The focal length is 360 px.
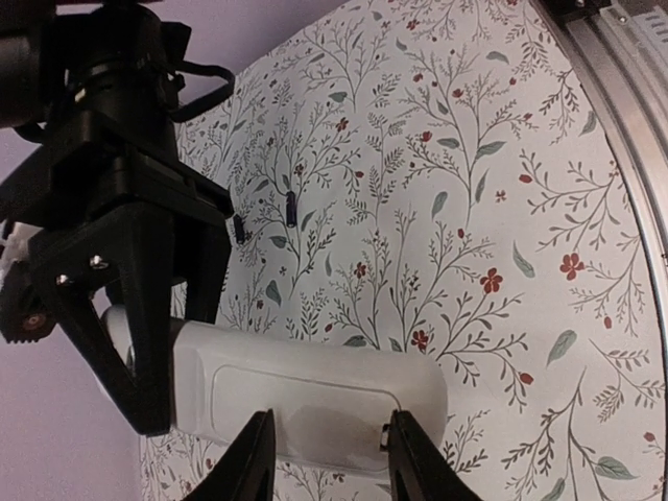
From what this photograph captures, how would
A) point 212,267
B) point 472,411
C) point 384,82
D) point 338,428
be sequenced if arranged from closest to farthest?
1. point 338,428
2. point 212,267
3. point 472,411
4. point 384,82

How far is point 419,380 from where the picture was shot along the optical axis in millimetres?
100

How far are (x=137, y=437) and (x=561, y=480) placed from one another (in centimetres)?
65.8

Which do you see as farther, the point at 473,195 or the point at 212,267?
the point at 473,195

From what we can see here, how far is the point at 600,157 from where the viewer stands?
216mm

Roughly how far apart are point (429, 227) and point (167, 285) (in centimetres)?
23.5

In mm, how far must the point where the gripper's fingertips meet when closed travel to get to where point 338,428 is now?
7

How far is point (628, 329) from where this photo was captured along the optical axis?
17.7 centimetres

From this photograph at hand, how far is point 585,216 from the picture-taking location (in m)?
0.217

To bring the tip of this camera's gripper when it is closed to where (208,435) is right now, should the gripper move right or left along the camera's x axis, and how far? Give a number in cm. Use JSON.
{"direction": "left", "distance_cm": 4.3}

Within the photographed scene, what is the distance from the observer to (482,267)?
259 millimetres

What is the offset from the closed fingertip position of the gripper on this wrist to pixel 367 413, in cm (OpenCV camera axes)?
(1.0, -0.3, 0.4)

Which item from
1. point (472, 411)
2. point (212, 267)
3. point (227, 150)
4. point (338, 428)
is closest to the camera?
point (338, 428)

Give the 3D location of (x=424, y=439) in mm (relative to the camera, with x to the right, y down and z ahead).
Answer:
(22, 46, 74)

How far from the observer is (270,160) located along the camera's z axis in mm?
468

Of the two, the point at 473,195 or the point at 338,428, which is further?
the point at 473,195

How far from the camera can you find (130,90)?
0.126 m

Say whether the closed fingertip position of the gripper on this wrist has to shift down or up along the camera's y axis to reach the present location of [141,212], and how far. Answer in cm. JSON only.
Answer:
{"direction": "up", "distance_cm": 6.3}

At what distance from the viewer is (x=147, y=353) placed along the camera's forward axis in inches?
4.12

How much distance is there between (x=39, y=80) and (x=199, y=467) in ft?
1.538

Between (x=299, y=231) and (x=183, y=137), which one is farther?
(x=183, y=137)

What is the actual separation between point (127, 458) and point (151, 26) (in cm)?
68.2

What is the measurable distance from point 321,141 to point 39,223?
35.2 centimetres

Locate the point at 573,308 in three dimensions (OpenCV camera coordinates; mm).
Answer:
(169, 44, 207)

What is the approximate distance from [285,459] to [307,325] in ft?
0.810

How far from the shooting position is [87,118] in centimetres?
8.7

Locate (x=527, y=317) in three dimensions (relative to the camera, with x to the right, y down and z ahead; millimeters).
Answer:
(141, 52, 226)
